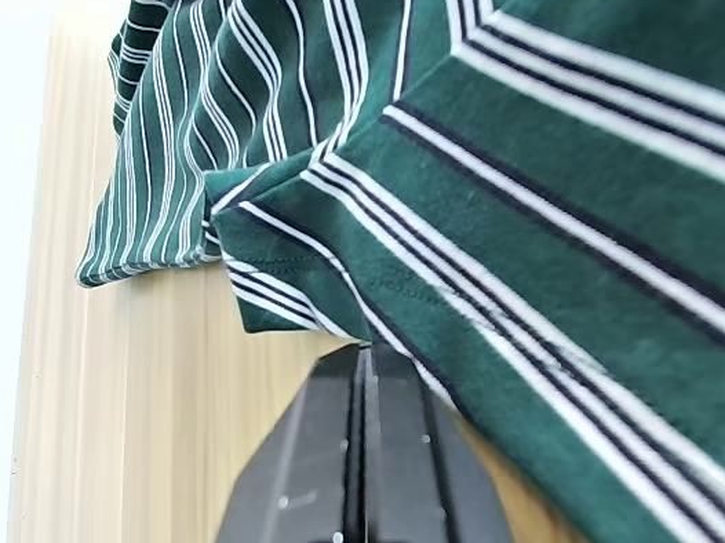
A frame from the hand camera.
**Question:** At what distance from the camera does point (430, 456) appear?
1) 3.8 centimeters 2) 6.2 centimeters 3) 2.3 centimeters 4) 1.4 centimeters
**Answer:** 2) 6.2 centimeters

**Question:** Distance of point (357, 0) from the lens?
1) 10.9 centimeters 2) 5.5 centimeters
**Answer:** 1) 10.9 centimeters

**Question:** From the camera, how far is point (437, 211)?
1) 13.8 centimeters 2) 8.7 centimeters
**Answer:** 2) 8.7 centimeters

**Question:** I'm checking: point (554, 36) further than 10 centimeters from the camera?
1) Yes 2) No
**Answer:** 2) No

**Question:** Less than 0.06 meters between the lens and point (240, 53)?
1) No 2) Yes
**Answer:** 1) No

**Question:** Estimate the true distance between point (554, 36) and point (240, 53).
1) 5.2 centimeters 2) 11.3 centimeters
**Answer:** 2) 11.3 centimeters

